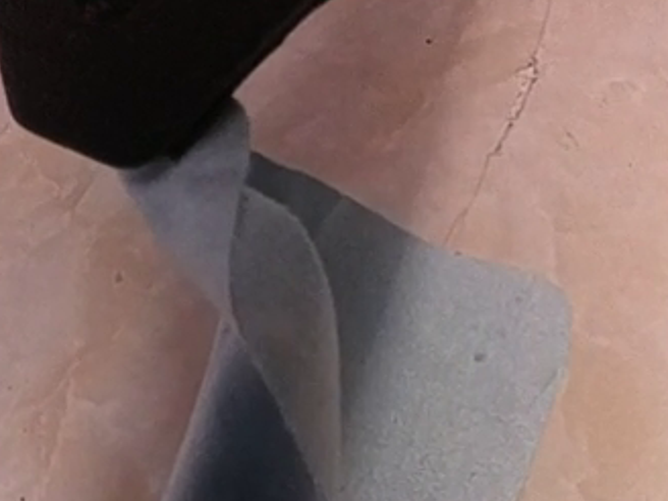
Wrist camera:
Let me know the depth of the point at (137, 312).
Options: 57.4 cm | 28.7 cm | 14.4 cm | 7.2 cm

14.4 cm

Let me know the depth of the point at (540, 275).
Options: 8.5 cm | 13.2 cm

13.2 cm

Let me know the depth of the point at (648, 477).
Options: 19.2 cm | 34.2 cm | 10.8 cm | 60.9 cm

10.8 cm

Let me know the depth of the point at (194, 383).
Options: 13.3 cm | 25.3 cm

13.3 cm

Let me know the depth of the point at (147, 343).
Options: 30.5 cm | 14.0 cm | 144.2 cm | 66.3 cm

14.0 cm

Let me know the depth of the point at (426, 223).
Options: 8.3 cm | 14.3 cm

14.3 cm

